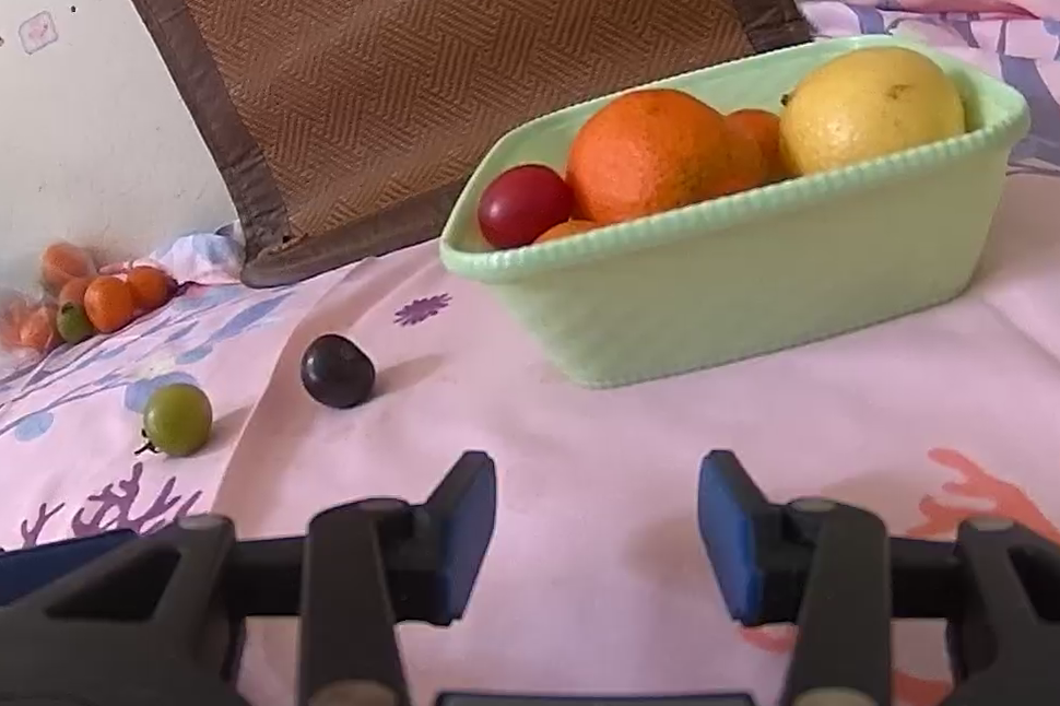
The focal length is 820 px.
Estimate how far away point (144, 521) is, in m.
0.24
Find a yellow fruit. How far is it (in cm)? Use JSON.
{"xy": [881, 101], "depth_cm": 22.3}
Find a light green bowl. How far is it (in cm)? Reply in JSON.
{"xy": [826, 254], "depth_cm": 20.6}
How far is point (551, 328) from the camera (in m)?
0.22
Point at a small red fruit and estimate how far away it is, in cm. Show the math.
Position in the image: (529, 200)
Opposite edges: (480, 230), (562, 179)
Span in the image = √((562 − 480)² + (230 − 179)²) = 97 px
Actual span ≈ 3.0 cm
Depth = focal length × actual span / span in the image = 820 × 3.0 / 97 = 25.4 cm
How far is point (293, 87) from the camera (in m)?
0.50
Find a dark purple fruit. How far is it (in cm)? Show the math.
Position in the image: (334, 367)
Opposite edges: (309, 346), (364, 401)
Span in the image = √((364 − 309)² + (401 − 346)²) = 78 px
Actual span ≈ 2.7 cm
Depth = focal length × actual span / span in the image = 820 × 2.7 / 78 = 28.4 cm
